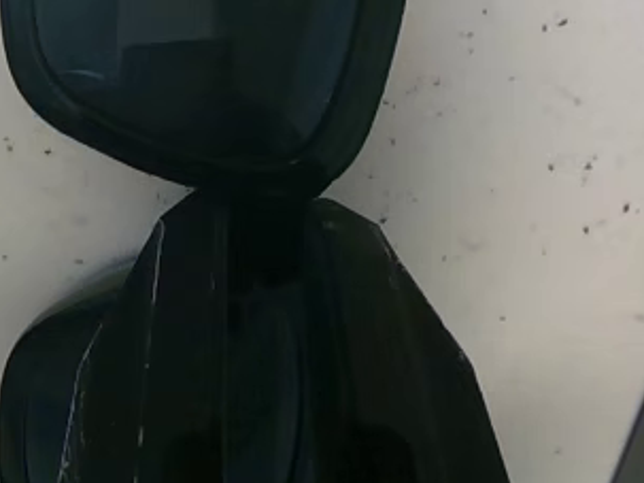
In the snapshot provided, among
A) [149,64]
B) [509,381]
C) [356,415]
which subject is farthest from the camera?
[509,381]

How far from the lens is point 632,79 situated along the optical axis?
0.143 meters

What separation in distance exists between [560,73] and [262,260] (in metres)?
0.060

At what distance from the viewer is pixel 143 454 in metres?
0.076

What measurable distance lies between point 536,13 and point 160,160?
2.55 inches

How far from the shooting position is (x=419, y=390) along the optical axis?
0.085 m

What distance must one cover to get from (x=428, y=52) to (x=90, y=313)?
0.068m

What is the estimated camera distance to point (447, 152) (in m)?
0.141

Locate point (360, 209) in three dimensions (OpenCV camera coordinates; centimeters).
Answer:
(0.6, -0.6, 14.2)

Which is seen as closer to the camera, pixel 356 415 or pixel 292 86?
pixel 356 415

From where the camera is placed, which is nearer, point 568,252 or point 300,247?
point 300,247

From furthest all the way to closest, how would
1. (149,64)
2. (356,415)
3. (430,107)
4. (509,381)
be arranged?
(509,381)
(430,107)
(149,64)
(356,415)

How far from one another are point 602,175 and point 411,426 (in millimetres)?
84

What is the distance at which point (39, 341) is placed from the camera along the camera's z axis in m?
0.132

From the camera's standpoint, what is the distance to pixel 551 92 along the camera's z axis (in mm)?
141

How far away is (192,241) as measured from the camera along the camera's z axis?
10.7cm

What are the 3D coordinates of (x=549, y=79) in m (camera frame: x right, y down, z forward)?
(0.036, -0.026, 0.140)

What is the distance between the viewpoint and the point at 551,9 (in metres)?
0.135

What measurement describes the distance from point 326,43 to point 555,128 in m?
0.052

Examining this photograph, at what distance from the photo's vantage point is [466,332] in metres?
0.158

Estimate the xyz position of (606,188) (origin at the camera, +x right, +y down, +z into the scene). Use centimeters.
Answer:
(4.8, -1.0, 15.1)

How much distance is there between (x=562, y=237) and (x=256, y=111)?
0.068m

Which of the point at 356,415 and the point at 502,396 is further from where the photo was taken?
the point at 502,396
